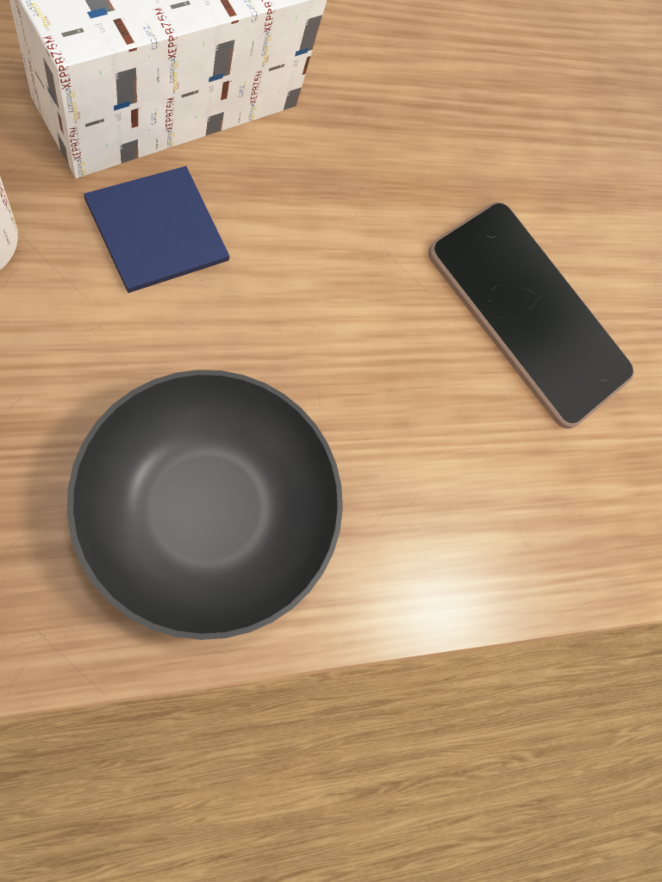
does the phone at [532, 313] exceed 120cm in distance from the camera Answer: no
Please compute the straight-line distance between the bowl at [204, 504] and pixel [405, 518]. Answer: ~12.3cm
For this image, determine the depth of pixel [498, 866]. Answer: ~103.4cm
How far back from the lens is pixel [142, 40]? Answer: ~36.1cm
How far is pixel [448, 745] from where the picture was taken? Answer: ~105.8cm
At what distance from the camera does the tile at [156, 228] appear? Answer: ~43.2cm
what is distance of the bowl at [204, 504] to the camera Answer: ~40.1cm
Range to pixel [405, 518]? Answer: ~43.4cm
